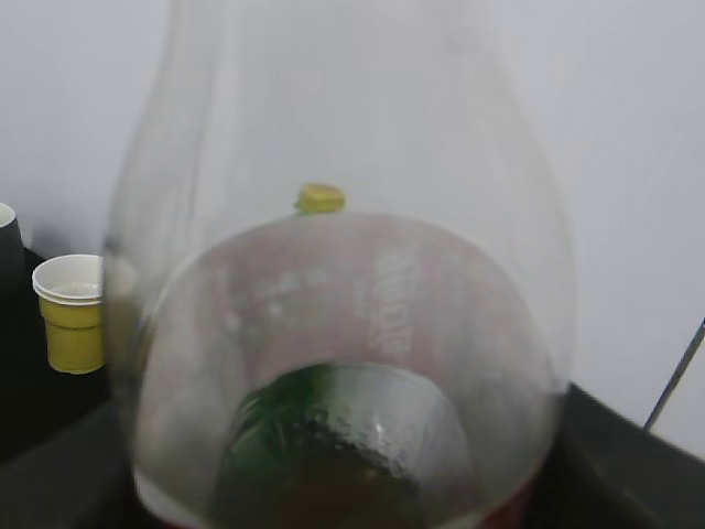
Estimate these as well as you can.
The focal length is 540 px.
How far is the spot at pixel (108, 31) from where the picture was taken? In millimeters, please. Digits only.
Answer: 462
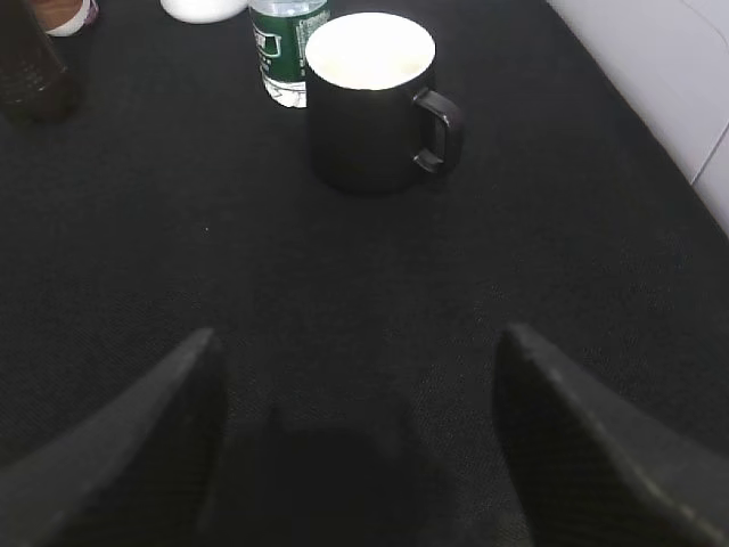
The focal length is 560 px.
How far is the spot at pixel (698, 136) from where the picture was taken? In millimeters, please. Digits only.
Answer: 316
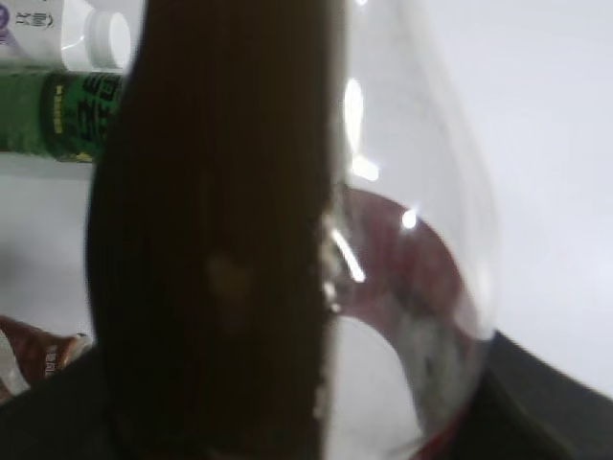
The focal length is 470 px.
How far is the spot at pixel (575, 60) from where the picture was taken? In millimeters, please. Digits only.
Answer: 411
